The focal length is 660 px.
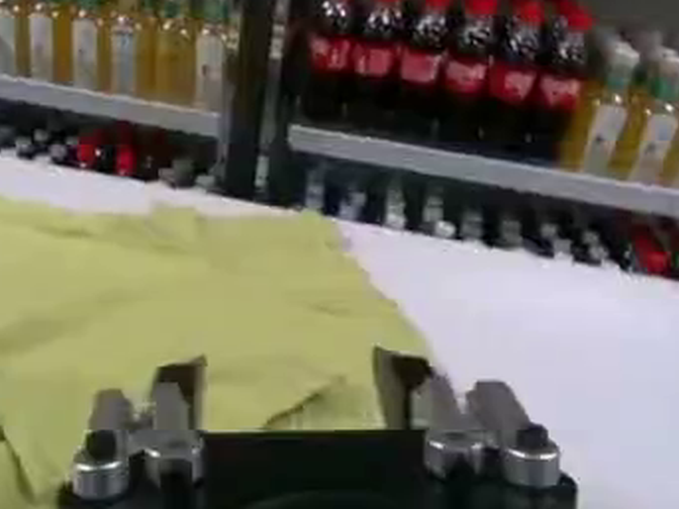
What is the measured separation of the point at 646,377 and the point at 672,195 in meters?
0.676

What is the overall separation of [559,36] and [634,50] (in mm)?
109

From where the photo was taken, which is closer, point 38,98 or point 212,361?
point 212,361

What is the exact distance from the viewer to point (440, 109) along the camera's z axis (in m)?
1.041

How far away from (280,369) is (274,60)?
2.152 ft

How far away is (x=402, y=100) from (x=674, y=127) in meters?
0.398

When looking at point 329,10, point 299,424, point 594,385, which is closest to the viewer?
point 299,424

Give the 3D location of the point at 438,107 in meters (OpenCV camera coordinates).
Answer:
(0.153, -0.229, 1.040)

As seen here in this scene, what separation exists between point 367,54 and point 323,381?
74.5 cm

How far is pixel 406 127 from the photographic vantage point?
1.058 meters

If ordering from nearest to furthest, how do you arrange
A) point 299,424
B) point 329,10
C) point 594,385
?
point 299,424
point 594,385
point 329,10

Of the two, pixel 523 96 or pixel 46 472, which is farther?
pixel 523 96

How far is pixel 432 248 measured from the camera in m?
0.554

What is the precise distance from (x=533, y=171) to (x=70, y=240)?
2.491 ft

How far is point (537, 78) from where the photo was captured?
1.008 m

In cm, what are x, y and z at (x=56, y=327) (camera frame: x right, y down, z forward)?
(-16.3, 4.2, 36.4)

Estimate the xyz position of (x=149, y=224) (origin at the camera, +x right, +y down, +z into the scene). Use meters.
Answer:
(-0.148, -0.023, 0.498)

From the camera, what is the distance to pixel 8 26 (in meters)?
1.027

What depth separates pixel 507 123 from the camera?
1.040 m

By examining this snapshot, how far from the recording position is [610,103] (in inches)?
39.35

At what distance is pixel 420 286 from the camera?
1.613 feet

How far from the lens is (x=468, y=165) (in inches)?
40.65

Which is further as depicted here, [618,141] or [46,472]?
[618,141]
